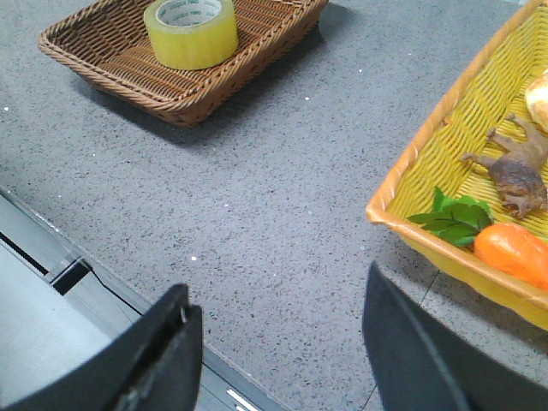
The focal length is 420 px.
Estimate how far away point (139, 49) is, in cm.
56.9
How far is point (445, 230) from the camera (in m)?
0.33
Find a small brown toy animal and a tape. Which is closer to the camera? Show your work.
Small brown toy animal: pixel (514, 171), depth: about 35.6 cm
Tape: pixel (191, 30), depth: about 48.9 cm
Depths: 35.6 < 48.9
Closer to the camera: small brown toy animal
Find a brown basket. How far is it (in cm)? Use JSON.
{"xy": [171, 86], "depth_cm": 51.1}
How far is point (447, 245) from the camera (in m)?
0.27
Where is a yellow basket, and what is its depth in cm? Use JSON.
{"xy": [428, 171], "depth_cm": 35.2}
